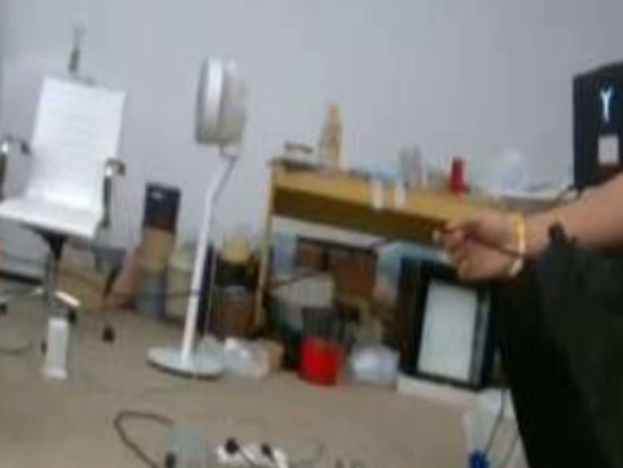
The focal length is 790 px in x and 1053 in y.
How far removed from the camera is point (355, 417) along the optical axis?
3.295 meters

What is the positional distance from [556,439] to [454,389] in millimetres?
2834

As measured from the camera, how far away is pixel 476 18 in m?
5.258

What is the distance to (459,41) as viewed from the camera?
5.251 metres

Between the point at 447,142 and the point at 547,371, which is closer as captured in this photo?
the point at 547,371

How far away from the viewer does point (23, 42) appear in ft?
16.419

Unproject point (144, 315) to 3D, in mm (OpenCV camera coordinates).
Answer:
(-991, 360, 4543)

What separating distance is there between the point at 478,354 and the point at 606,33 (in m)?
1.958

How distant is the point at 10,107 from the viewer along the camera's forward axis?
5006 millimetres

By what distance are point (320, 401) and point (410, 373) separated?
997mm

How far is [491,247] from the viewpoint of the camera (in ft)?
4.574

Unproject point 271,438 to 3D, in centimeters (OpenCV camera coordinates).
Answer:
(-14.5, 53.5, 274.6)

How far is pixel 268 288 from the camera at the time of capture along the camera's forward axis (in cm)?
439.1

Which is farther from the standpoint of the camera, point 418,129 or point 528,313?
point 418,129

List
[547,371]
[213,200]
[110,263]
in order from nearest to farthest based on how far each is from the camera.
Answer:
[547,371], [213,200], [110,263]

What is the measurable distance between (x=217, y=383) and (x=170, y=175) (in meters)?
1.962

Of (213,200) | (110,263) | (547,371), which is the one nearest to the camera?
(547,371)

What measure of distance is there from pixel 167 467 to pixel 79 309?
2.172 meters

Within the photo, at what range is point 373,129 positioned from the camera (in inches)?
205.12

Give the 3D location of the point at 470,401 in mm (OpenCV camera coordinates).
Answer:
(748, 613, 3999)

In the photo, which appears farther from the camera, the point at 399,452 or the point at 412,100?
the point at 412,100

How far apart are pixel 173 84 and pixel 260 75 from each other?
56.8 cm

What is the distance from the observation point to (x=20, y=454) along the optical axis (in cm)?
199.6
